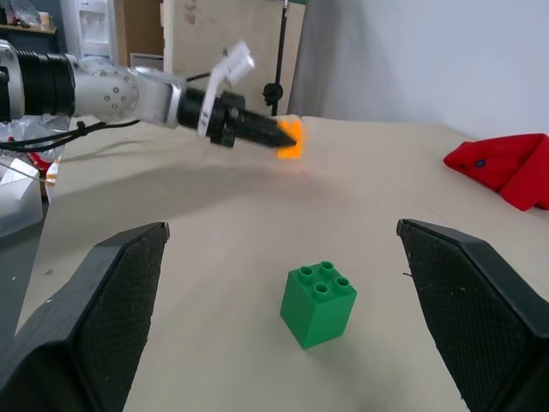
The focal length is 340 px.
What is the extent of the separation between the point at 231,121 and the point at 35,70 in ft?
0.62

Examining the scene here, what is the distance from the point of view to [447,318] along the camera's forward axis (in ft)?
0.25

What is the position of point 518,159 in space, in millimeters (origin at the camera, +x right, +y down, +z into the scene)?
(373, -70, 500)

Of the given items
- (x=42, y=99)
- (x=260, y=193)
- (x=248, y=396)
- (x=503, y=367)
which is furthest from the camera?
(x=260, y=193)

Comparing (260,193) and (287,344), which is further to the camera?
(260,193)

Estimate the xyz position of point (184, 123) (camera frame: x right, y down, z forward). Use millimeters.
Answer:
(-99, -96, 393)

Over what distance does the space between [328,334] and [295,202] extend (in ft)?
0.63

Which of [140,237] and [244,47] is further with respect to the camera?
[244,47]

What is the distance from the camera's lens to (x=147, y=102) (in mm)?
367

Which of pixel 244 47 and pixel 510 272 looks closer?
pixel 510 272

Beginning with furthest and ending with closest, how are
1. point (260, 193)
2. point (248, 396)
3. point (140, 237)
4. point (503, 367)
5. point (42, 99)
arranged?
1. point (260, 193)
2. point (42, 99)
3. point (248, 396)
4. point (140, 237)
5. point (503, 367)

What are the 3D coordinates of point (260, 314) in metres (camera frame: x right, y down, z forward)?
(-0.006, 0.076, 0.236)

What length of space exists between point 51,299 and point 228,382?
6.03 inches

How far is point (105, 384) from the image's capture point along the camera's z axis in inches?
2.46

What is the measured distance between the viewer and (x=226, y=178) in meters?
0.42

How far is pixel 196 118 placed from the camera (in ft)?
1.27

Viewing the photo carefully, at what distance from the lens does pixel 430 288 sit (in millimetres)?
85

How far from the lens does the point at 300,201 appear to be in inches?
15.49

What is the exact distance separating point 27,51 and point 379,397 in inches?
15.33

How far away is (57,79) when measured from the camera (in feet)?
1.01

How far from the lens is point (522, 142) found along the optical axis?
1.635 ft

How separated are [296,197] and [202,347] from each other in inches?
8.93

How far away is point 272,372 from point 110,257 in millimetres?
158
